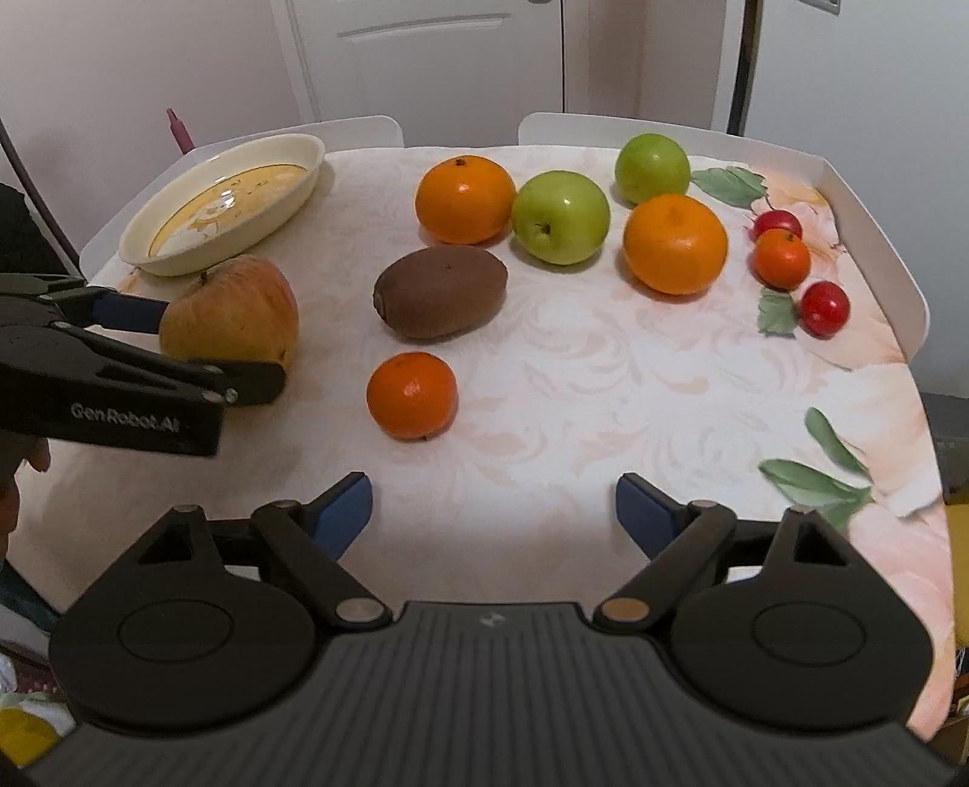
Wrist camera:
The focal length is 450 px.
the depth move for the cream plate located at (240, 195) to reach the kiwi, relative to the camera, is closer
To reach the yellowish apple, the kiwi would have to move horizontally in the image, toward the left.
In this photo, the way the cream plate located at (240, 195) must go, left or right, to reach the kiwi is right.
depth from camera, the cream plate located at (240, 195) vs the yellowish apple: farther
